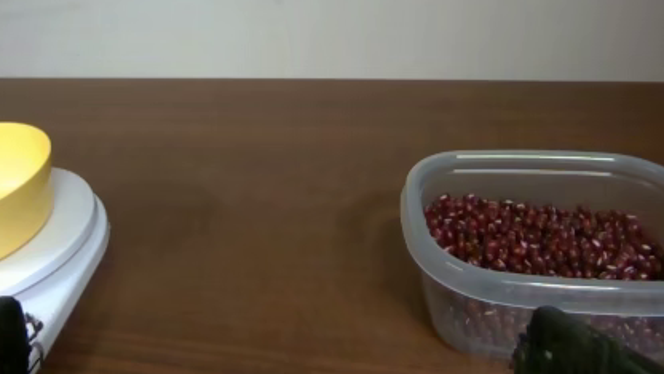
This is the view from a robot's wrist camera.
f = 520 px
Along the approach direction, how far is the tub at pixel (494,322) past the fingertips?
5 in more.
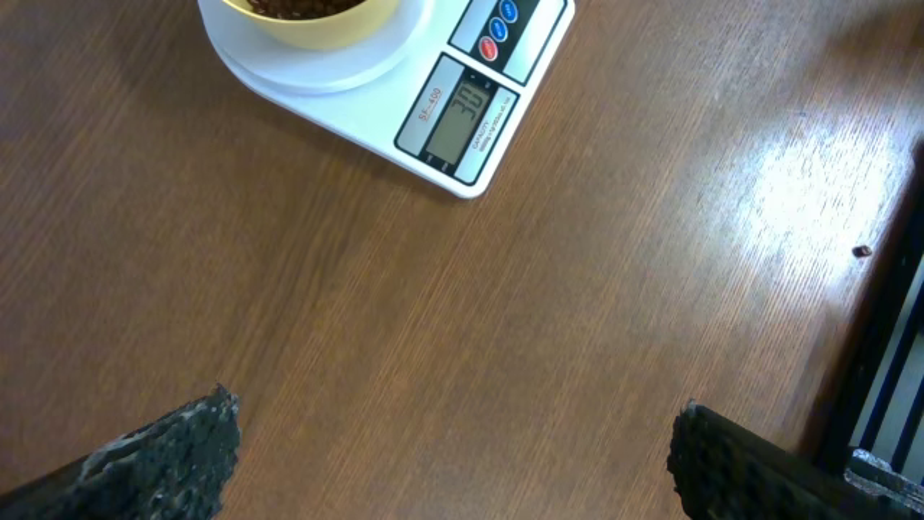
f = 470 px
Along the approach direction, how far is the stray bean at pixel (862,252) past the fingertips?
8 in more.
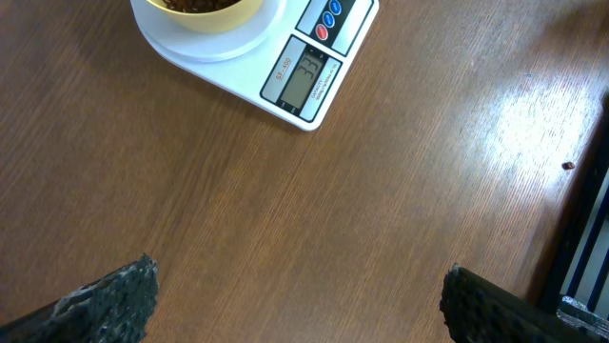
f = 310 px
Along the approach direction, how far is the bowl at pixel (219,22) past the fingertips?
8 in more.
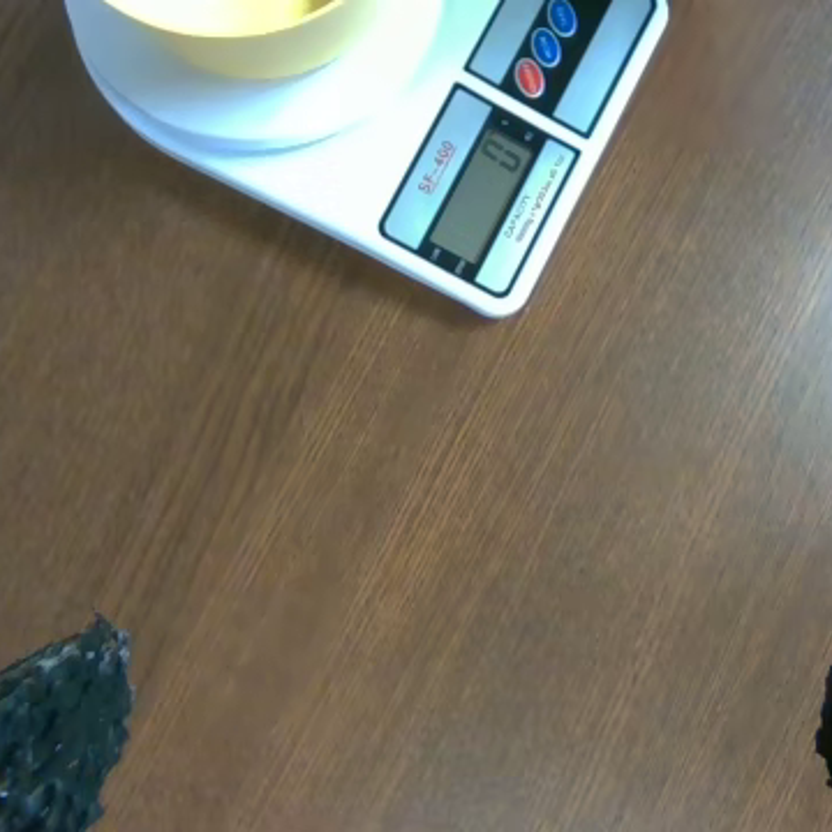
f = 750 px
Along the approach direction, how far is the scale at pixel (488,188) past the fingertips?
9 in more.
